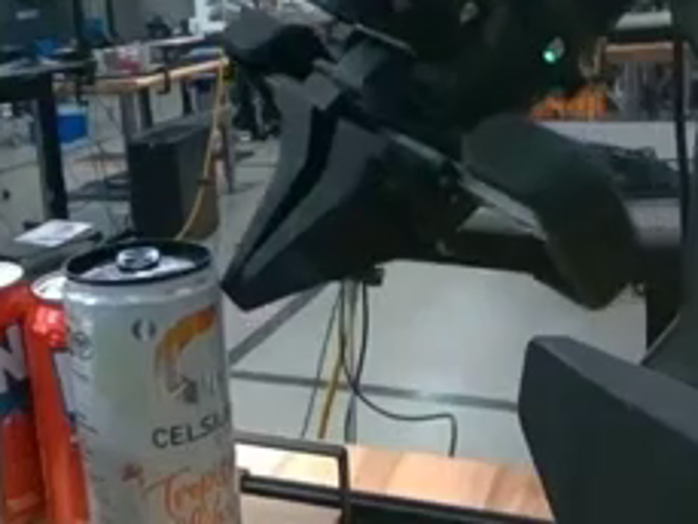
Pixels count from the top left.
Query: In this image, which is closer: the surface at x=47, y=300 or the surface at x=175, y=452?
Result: The surface at x=175, y=452 is nearer.
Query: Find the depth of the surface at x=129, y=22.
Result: 196.6 inches.
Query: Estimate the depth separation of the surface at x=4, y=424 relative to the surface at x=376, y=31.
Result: Something like 4.5 inches.
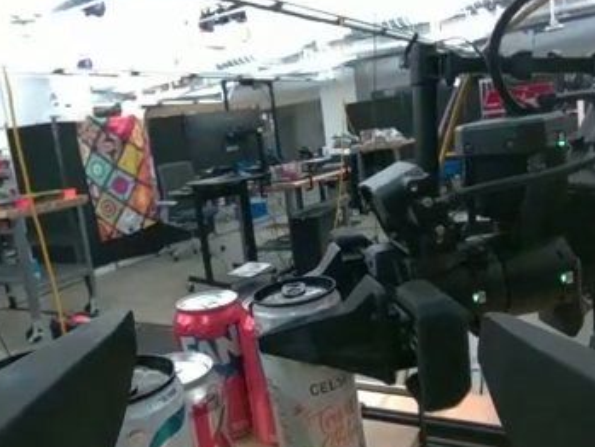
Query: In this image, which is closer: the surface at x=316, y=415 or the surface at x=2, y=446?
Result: The surface at x=2, y=446 is nearer.
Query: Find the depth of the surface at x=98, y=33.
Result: 195.9 inches.
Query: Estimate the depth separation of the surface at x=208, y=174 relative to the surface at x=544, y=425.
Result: Something like 173.1 inches.
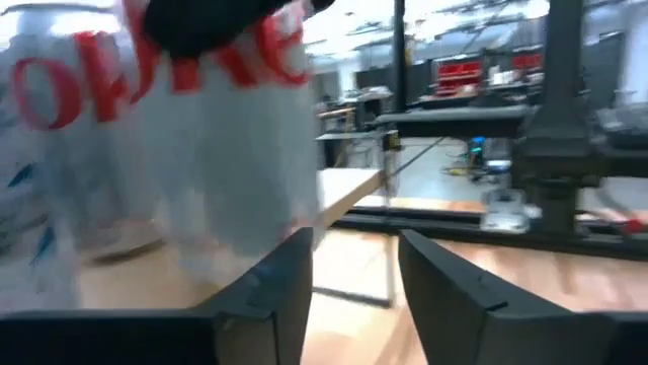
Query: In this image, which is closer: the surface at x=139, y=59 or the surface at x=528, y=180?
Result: The surface at x=139, y=59 is nearer.
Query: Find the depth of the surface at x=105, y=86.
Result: 5.9 inches.
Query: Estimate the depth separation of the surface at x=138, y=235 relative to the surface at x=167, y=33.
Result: Something like 3.1 inches.
